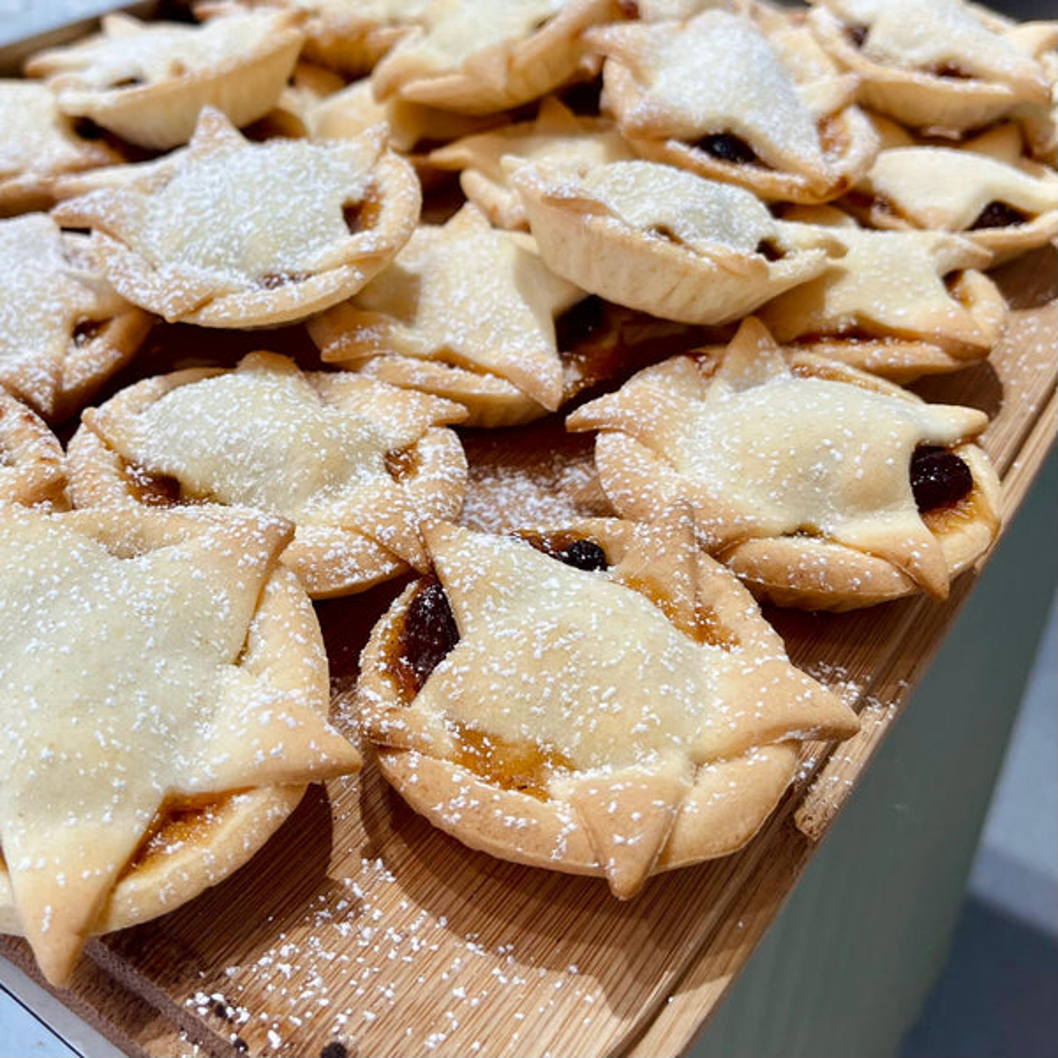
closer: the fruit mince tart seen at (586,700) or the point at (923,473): the fruit mince tart seen at (586,700)
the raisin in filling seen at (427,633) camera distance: 258mm
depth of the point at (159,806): 229mm
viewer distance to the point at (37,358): 303mm
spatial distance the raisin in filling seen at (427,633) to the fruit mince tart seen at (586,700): 30mm
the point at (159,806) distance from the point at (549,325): 129mm
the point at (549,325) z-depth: 319mm
